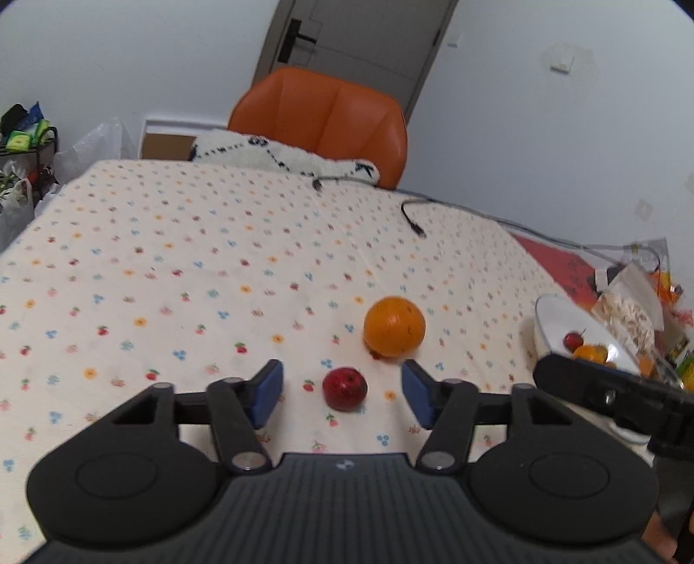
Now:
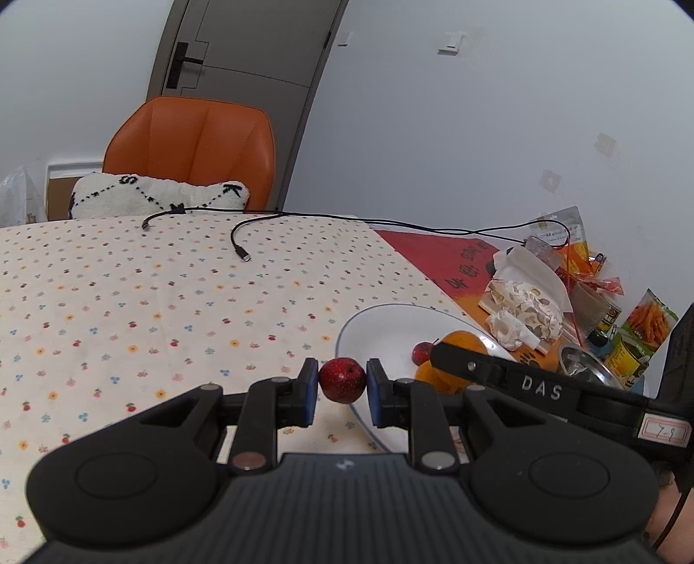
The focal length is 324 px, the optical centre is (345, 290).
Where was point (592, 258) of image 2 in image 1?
[672, 289]
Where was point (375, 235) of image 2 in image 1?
[508, 235]
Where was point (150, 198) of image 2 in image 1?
[280, 163]
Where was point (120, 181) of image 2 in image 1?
[249, 141]
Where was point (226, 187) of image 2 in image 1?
[358, 165]
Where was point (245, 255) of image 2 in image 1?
[421, 232]
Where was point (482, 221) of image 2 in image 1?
[579, 237]
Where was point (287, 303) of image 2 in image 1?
[469, 281]
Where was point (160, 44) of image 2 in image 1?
[273, 17]
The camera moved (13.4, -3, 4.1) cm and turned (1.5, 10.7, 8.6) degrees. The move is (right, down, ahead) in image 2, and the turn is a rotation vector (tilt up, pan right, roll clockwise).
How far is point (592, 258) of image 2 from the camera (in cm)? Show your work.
Match in image 1: (672, 289)
Lens distortion: too large to triangulate
Depth ≈ 63.2 cm
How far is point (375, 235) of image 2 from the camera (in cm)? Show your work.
Match in image 1: (508, 235)
Lens distortion: too large to triangulate
Depth ≈ 58.9 cm
